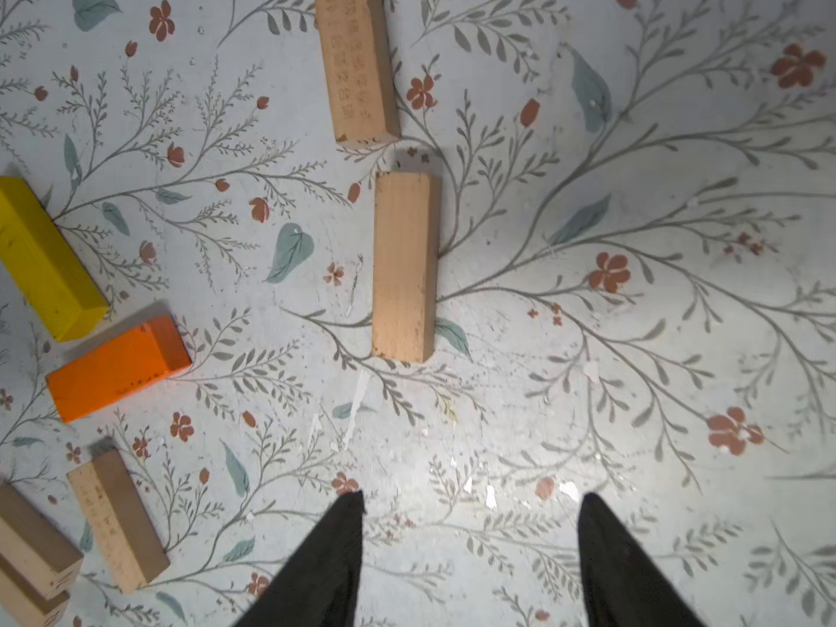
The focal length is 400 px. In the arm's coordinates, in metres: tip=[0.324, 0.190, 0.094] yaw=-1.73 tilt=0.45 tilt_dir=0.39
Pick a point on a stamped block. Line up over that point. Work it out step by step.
Stamped block: at (353, 42)
Spot straight below the gripper: (521, 397)
Gap right in the image ≈ -0.068 m
Gap up in the image ≈ 0.139 m
Image right, in the arm's axes = (cos(yaw), sin(yaw)) = (cos(-1.73), sin(-1.73)) = (-0.159, -0.987)
Image up, in the arm's axes = (-sin(yaw), cos(yaw)) = (0.987, -0.159)
Move = gap right * image right + gap up * image up = -0.068 * (-0.159, -0.987) + 0.139 * (0.987, -0.159) = (0.148, 0.045) m
New position = tip + move = (0.324, 0.190) + (0.148, 0.045) = (0.472, 0.235) m
Length of the move = sqrt(0.148^2 + 0.045^2) = 0.155 m
Lined up before the move (within 0.02 m)? 0.155 >= 0.02, so no
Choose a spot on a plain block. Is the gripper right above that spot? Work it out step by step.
Plain block: at (404, 265)
Spot straight below the gripper: (521, 397)
Gap right in the image ≈ -0.048 m
Gap up in the image ≈ 0.054 m
Image right, in the arm's axes = (cos(yaw), sin(yaw)) = (cos(-1.73), sin(-1.73)) = (-0.159, -0.987)
Image up, in the arm's axes = (-sin(yaw), cos(yaw)) = (0.987, -0.159)
Move = gap right * image right + gap up * image up = -0.048 * (-0.159, -0.987) + 0.054 * (0.987, -0.159) = (0.061, 0.039) m
New position = tip + move = (0.324, 0.190) + (0.061, 0.039) = (0.385, 0.229) m
Length of the move = sqrt(0.061^2 + 0.039^2) = 0.072 m
Lined up (within 0.02 m)? 0.072 >= 0.02, so no
